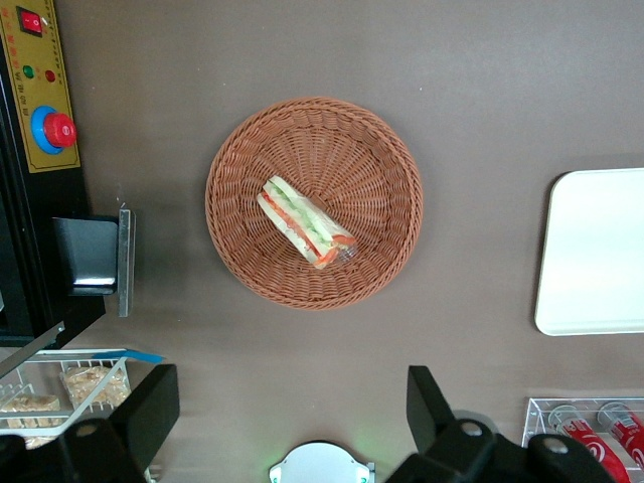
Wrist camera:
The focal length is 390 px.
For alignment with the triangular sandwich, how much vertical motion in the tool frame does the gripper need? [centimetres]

The triangular sandwich is 2.7 centimeters up.

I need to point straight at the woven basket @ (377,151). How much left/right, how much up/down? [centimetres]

I'd say 8.6 centimeters right and 11.9 centimeters up.

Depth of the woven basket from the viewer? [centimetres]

Roughly 52.8 centimeters from the viewpoint.

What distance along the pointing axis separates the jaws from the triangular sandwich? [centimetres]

Around 33.5 centimeters to go.

